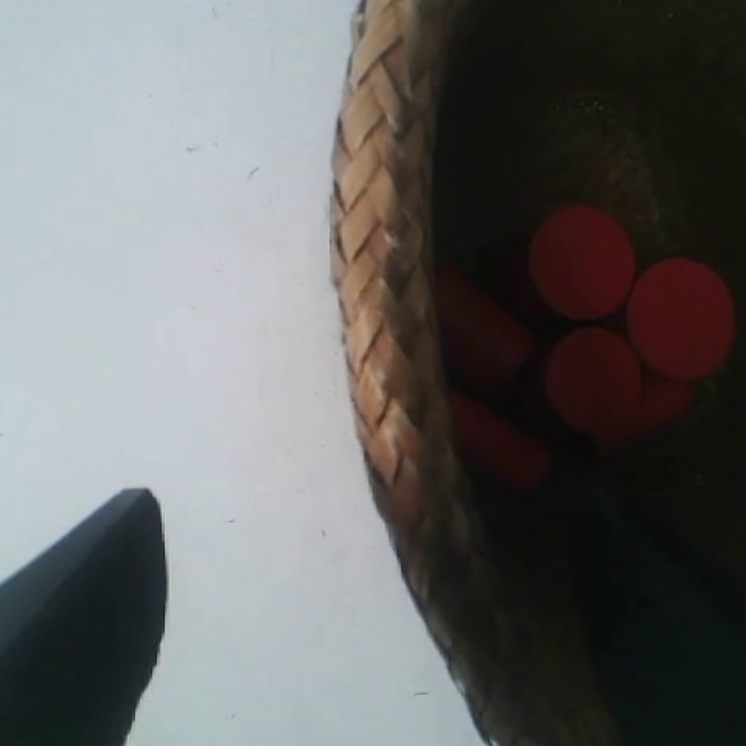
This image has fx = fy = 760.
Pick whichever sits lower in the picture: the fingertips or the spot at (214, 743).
the spot at (214, 743)
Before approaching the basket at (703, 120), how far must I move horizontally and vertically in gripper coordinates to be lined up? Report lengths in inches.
right by 6.0 and up by 1.6
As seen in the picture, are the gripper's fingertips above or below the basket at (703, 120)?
below
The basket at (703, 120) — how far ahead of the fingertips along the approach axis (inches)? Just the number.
10.2
